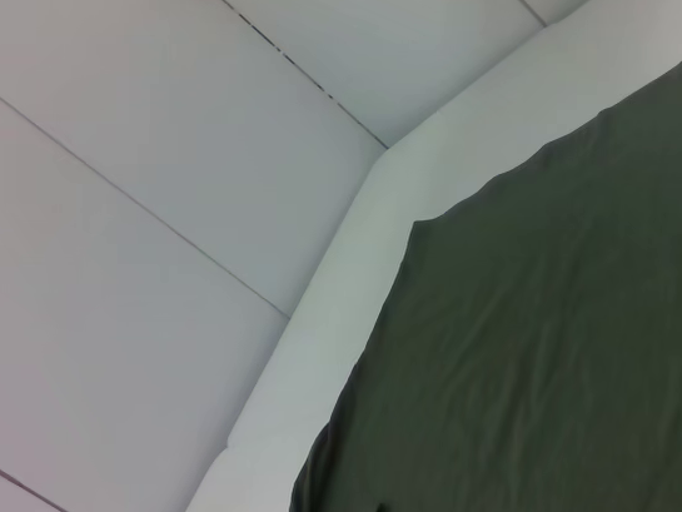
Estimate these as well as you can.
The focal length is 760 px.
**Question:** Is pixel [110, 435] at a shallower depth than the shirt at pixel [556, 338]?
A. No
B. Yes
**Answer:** A

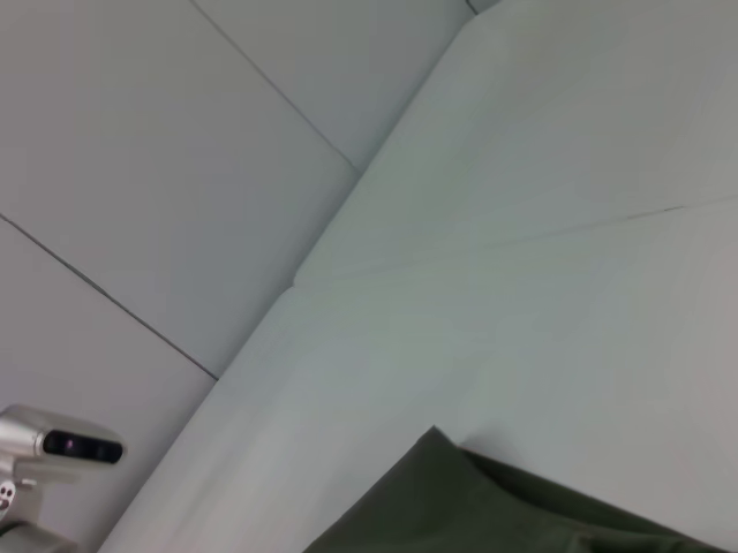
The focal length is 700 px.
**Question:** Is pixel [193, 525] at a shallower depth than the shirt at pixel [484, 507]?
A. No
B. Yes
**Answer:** A

